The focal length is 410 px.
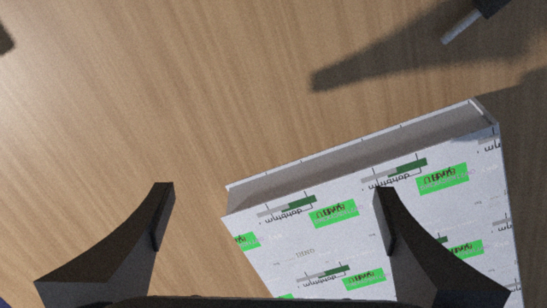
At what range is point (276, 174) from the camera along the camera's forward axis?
0.208m

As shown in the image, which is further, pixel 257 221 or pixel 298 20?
pixel 257 221

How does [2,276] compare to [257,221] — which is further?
[2,276]

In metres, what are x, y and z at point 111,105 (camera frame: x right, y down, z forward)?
(-0.075, -0.022, 0.190)

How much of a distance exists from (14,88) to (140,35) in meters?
0.066

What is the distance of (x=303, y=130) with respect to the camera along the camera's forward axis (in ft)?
0.653

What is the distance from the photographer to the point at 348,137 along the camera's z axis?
0.202 meters

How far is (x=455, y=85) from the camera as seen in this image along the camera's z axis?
18.7 cm

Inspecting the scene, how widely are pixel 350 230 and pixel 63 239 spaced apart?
16.4cm

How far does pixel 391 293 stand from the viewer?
228 mm

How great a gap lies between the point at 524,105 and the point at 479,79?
2.8cm

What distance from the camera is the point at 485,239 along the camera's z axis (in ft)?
0.675

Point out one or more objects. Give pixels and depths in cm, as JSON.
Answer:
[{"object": "book", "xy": [333, 217], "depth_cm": 19.6}, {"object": "plug", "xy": [473, 15], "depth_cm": 16.3}]

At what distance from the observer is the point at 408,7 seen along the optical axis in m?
0.167

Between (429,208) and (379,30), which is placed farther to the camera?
(429,208)

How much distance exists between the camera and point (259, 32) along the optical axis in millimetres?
173

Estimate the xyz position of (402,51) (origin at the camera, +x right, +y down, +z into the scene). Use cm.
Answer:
(5.6, -4.4, 17.8)

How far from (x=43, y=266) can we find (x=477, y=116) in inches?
10.02
